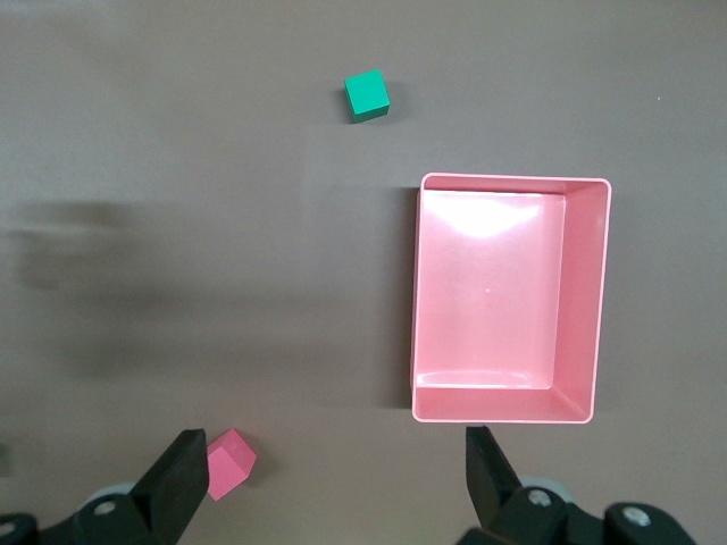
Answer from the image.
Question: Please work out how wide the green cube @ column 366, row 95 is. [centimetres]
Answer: 5.3 cm

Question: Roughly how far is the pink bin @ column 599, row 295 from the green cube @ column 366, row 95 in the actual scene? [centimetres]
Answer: 41.1 cm

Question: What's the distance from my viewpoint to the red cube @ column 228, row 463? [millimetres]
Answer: 608 mm

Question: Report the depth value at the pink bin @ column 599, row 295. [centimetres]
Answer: 58.3 cm

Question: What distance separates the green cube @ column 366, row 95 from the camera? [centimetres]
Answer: 58.9 cm

